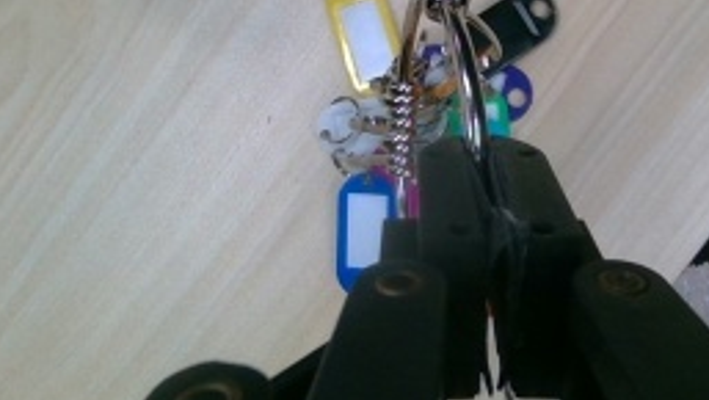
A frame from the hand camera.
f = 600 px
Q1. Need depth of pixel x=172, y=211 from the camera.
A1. 9.1 inches

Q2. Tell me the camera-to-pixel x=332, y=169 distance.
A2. 8.8 inches

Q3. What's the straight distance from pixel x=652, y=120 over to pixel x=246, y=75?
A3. 6.0 inches

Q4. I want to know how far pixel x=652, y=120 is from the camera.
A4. 8.5 inches

